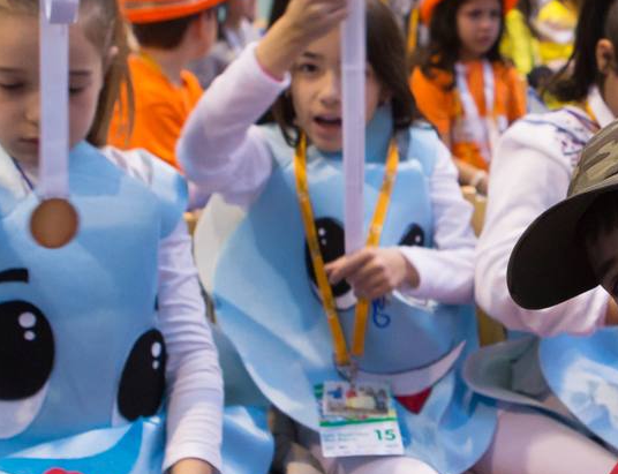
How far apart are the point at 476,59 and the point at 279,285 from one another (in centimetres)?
228

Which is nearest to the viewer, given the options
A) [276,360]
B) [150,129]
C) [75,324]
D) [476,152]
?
[75,324]

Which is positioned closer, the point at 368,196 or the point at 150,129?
the point at 368,196

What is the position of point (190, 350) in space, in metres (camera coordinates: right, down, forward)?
(-0.18, 0.18, 1.99)

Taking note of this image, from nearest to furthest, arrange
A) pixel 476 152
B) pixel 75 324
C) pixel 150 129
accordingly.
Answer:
pixel 75 324 → pixel 150 129 → pixel 476 152

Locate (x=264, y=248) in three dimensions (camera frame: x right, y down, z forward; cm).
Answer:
(-8, 2, 224)

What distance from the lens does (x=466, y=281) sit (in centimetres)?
222

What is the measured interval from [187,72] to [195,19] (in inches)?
14.3

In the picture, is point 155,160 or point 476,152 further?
point 476,152

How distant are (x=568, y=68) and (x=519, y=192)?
1.66 ft

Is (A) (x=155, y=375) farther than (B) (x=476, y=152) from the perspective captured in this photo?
No

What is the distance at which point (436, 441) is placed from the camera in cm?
213

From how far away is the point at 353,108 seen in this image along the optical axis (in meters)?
1.98

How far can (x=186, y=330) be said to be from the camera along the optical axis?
1996 mm

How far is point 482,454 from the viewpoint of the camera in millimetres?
2160

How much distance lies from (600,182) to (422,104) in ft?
10.4

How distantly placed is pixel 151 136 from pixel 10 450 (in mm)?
1702

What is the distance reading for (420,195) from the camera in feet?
7.61

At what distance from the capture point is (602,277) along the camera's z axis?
1.13m

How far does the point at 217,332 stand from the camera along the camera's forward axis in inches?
89.7

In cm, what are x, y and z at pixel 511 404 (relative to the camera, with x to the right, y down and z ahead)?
(37, 30, 223)

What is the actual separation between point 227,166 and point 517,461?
27.8 inches

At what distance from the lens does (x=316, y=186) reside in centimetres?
222
